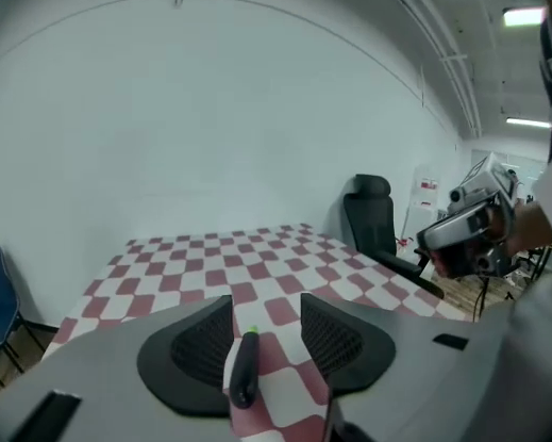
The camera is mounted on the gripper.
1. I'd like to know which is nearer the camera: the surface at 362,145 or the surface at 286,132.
the surface at 286,132
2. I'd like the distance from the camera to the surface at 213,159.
0.69 meters
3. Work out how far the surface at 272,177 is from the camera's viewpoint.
0.84 meters
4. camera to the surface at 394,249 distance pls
1.08 meters
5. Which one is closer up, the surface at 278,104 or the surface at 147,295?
the surface at 147,295
